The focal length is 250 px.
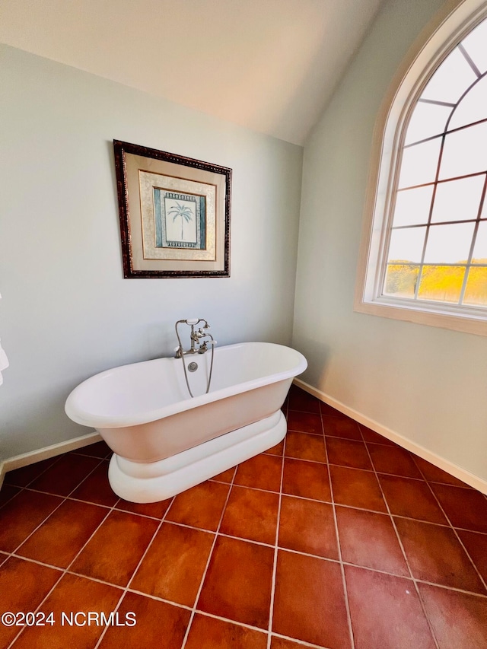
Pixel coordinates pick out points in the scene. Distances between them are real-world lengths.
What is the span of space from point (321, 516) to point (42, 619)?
1.15 metres

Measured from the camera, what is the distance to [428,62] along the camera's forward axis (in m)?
1.45

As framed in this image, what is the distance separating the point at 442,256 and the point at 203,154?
1.74m

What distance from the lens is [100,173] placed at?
148cm

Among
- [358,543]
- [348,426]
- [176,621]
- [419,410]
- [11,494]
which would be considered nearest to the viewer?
[176,621]

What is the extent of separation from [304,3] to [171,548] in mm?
2878

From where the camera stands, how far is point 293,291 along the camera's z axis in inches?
98.0

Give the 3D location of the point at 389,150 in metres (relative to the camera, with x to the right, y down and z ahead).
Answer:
(0.98, -1.18, 1.67)

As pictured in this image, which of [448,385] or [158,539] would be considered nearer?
[158,539]

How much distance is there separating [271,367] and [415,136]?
1.86 m

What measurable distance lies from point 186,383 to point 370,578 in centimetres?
138

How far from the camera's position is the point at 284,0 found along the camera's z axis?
4.49 feet

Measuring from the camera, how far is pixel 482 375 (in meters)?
1.37

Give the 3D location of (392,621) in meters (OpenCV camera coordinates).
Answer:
(0.52, 1.04, 0.87)

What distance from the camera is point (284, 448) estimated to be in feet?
5.62

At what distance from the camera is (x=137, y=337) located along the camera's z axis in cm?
177

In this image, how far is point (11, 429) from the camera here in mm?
1459

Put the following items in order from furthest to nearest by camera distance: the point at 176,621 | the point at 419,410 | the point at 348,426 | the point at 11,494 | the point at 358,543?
the point at 348,426 > the point at 419,410 > the point at 11,494 > the point at 358,543 > the point at 176,621

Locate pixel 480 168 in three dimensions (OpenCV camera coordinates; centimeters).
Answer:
(132, -87, 138)

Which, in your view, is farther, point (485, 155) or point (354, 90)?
point (354, 90)

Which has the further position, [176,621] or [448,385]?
[448,385]

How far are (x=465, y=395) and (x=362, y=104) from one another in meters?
2.00

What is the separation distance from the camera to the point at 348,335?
2.03 meters
